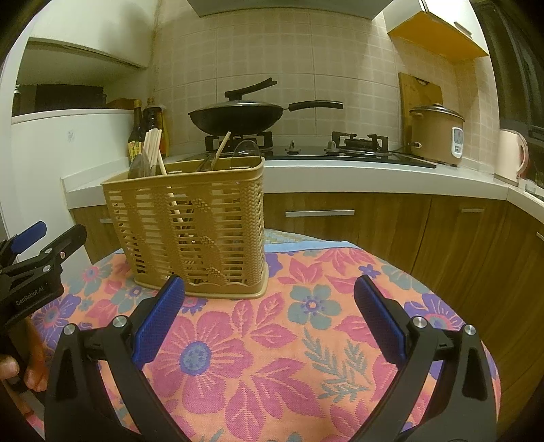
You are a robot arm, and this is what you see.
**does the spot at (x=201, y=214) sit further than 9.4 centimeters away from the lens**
Yes

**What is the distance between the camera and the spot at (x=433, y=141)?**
60.5 centimeters

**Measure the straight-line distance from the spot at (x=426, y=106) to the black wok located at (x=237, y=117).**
74.0 centimeters

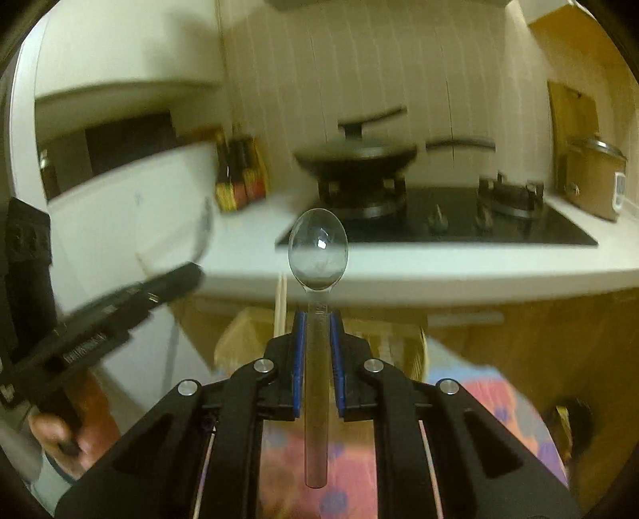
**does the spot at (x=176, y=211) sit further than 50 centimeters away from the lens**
Yes

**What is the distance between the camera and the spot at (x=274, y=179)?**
93.8 centimeters

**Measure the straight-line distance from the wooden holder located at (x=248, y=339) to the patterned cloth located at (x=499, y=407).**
33.5 centimeters

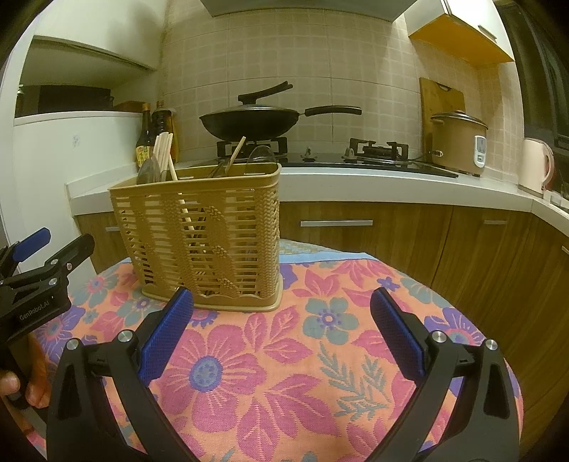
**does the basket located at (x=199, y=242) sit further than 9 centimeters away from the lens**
Yes

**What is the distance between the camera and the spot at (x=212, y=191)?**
17.1 centimeters

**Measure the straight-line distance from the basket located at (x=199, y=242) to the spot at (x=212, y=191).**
5.3 centimeters

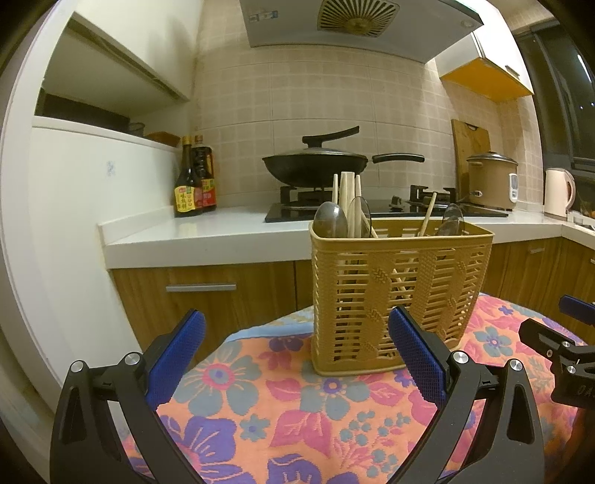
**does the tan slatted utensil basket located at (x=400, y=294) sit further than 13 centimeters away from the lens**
Yes

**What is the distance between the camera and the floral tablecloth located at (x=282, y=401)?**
17.7 centimeters

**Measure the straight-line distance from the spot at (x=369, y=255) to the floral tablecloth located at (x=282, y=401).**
15.4 centimeters

